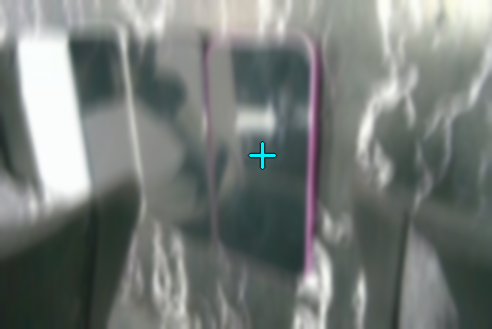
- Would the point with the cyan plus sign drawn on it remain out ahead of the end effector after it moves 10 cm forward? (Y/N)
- N
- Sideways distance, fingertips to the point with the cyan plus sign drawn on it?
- Around 0.9 cm to the right.
